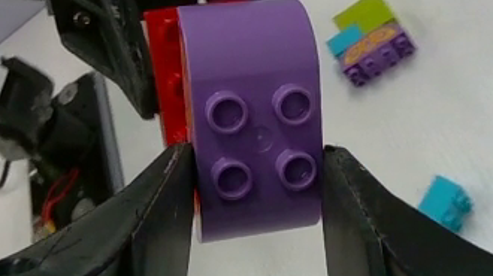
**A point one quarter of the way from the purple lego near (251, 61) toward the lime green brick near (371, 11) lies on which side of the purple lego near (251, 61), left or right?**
right

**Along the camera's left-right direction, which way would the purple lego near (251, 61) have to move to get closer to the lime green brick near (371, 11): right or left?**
right

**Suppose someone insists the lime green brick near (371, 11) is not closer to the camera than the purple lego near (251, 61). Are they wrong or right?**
right

